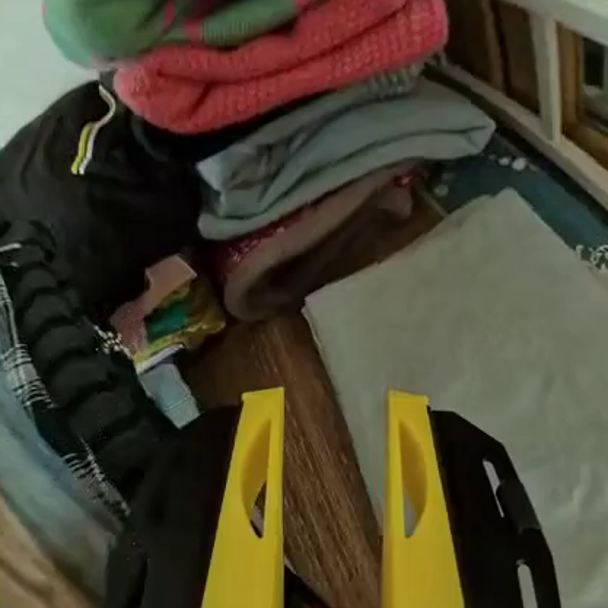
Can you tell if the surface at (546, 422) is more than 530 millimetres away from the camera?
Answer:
no
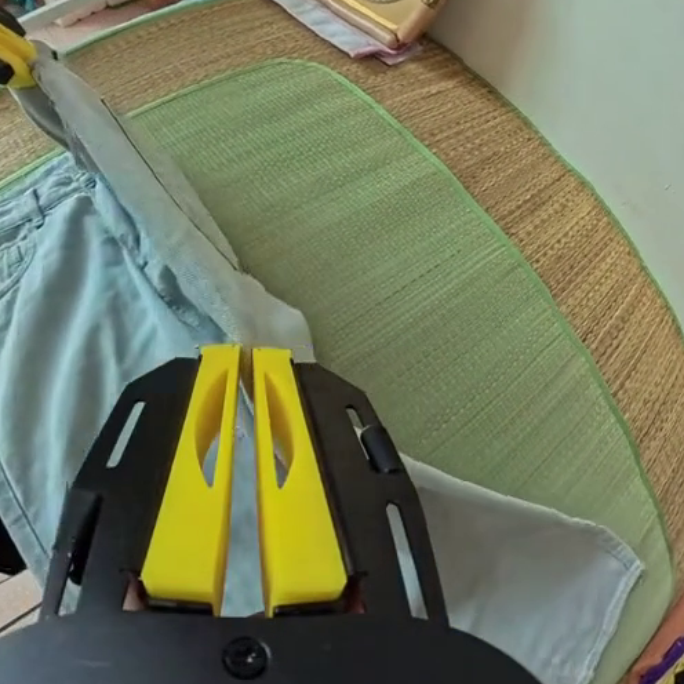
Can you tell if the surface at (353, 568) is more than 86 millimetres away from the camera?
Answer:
no
